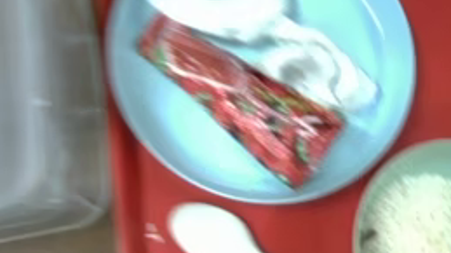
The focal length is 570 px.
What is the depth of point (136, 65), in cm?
33.7
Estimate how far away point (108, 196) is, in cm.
32.4
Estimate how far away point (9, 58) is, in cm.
33.5
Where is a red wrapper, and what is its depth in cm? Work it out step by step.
Position in the image: (281, 124)
Edges: (140, 50), (325, 155)
Apparent span = sqrt((325 - 140)^2 + (155 - 50)^2) = 213 px
True span: about 12.8 cm
Distance from the camera = focal length * true span / apparent span = 570 * 12.8 / 213 = 34.3 cm
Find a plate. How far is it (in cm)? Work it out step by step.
Position in the image: (347, 2)
Edges: (108, 57), (413, 57)
Apparent span = 413 - 108 = 305 px
True span: about 18.4 cm
Distance from the camera = focal length * true span / apparent span = 570 * 18.4 / 305 = 34.4 cm
